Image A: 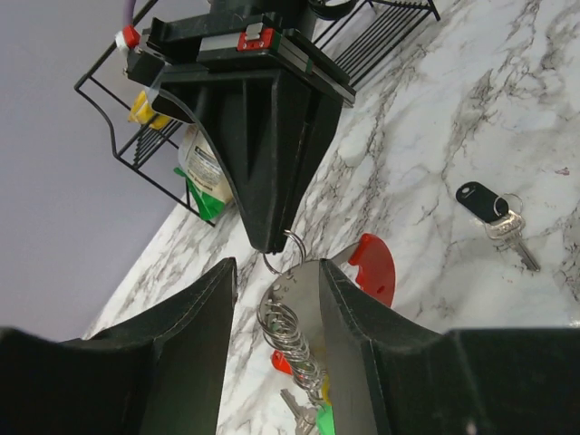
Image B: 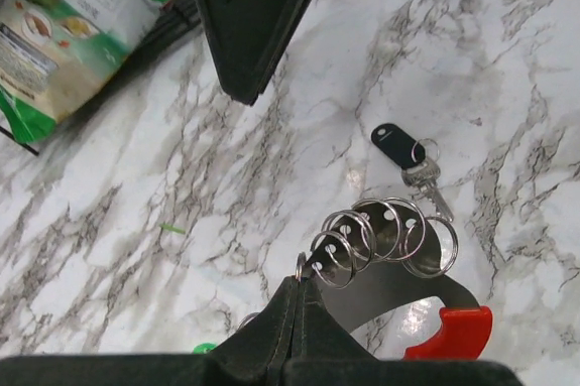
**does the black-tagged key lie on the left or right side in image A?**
Right.

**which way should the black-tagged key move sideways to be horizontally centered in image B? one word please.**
Left.

